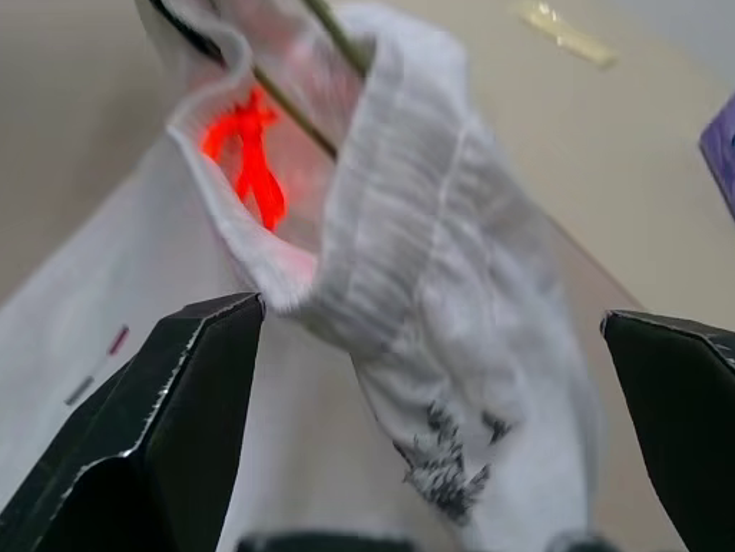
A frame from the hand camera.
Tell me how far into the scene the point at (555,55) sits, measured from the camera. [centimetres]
58.3 cm.
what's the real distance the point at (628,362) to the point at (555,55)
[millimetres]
568 mm.
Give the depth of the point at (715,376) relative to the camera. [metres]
0.070 m.
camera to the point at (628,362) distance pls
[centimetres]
9.4 cm.
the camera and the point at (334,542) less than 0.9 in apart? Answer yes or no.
No.
